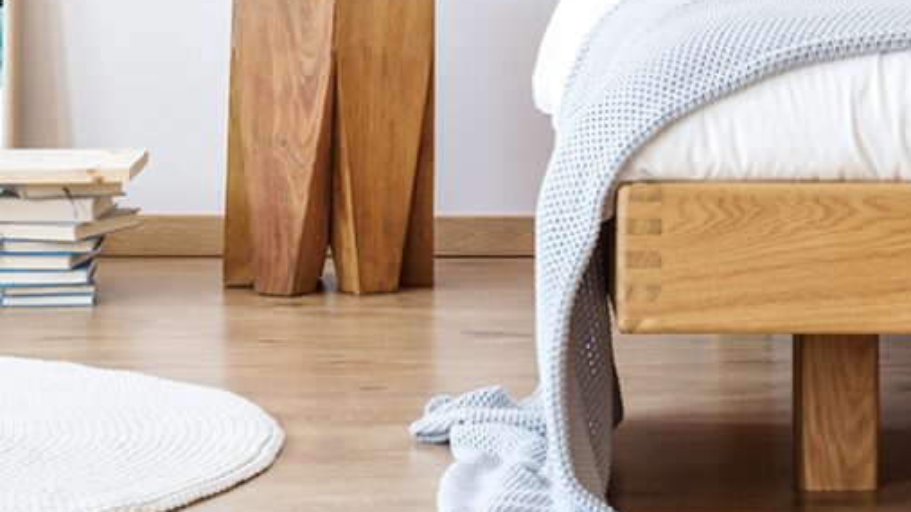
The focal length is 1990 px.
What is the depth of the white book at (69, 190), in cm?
323.8
